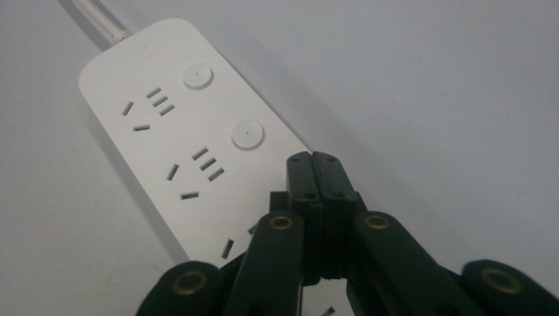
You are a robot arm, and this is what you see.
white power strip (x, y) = (178, 132)
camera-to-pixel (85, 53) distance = 188 mm.
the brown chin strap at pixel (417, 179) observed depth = Brown chin strap not found.
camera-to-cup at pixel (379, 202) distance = No cup in view.
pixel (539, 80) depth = 176 mm.
